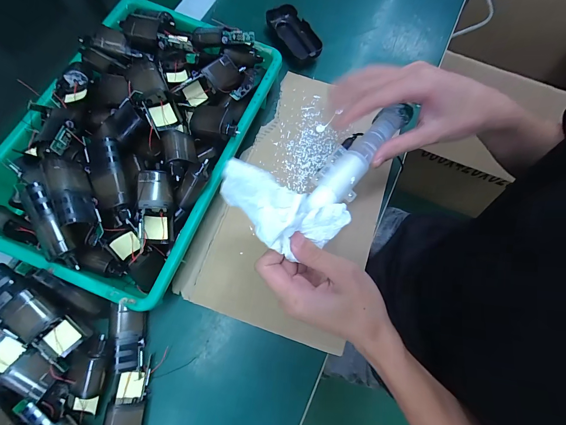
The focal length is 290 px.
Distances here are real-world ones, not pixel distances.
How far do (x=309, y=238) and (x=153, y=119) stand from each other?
228 mm

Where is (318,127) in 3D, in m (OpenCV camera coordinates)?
(0.052, -0.127, 0.425)

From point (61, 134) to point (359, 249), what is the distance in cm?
37.5

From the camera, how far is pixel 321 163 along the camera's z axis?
41.0 centimetres

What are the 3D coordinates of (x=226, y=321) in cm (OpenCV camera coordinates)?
(-6.8, 13.1, 34.5)

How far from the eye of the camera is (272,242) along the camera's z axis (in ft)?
0.747

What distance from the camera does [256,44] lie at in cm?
39.4

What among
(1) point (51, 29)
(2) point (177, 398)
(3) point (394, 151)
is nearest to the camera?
(3) point (394, 151)

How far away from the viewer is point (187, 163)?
0.314 meters

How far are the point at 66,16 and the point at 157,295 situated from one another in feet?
3.299

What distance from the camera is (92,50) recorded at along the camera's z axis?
35.9cm

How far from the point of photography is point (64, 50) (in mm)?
895

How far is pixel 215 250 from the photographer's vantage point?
1.212 ft

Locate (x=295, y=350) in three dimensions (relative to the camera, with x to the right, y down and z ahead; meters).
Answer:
(0.015, 0.165, 0.343)

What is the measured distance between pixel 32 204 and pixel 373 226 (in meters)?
0.385

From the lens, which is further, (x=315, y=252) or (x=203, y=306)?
(x=203, y=306)

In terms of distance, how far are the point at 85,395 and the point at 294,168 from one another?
34.7 cm

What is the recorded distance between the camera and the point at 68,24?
0.860 meters

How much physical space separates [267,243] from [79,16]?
3.494 ft

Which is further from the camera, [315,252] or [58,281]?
[58,281]

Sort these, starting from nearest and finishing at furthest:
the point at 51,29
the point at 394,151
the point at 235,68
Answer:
the point at 394,151, the point at 235,68, the point at 51,29

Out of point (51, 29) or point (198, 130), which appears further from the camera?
point (51, 29)

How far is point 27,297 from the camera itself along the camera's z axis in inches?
11.13
